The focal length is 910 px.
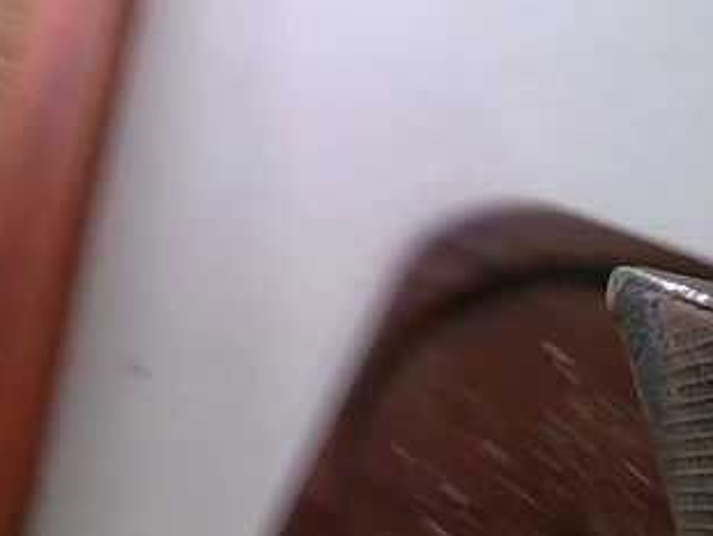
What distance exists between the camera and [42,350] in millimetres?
153

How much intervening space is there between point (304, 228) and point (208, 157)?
2.6 centimetres

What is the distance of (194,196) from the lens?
179 millimetres

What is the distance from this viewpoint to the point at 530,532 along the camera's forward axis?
150 millimetres

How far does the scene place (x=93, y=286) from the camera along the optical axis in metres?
0.17

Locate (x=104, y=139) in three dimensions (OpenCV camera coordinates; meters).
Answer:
(-0.051, -0.026, 0.180)

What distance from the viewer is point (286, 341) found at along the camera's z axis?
16.7cm

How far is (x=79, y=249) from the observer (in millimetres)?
168

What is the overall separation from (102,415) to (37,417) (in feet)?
0.04

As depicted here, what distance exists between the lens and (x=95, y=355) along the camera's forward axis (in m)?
0.16

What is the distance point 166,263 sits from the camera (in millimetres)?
173

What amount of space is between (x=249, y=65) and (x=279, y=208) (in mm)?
35

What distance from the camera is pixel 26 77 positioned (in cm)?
17.7

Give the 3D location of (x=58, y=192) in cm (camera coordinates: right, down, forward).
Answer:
(-5.6, -1.4, 16.5)

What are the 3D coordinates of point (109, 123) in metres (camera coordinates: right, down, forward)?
(-0.051, -0.030, 0.182)
